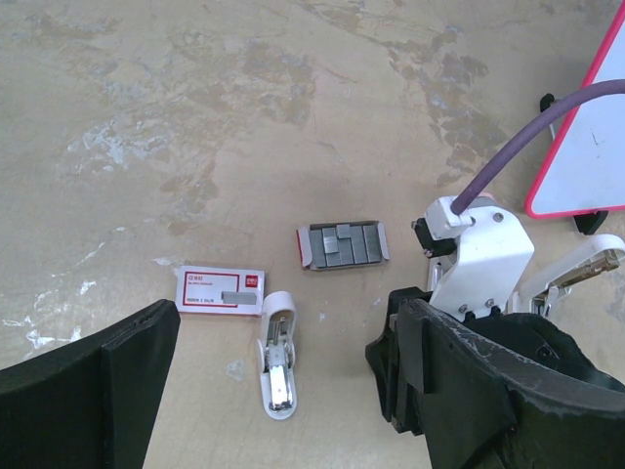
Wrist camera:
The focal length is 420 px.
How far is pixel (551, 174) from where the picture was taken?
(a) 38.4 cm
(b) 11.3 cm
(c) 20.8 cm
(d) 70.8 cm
(a) 38.4 cm
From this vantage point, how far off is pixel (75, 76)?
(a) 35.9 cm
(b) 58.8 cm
(a) 35.9 cm
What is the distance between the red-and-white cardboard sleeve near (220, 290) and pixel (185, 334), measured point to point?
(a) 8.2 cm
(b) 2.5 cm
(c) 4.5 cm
(c) 4.5 cm
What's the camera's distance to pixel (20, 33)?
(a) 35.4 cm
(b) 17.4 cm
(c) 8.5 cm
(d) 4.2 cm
(a) 35.4 cm
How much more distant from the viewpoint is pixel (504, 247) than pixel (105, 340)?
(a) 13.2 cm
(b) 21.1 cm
(a) 13.2 cm
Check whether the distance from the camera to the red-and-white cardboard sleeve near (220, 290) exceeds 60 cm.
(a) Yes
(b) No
(b) No
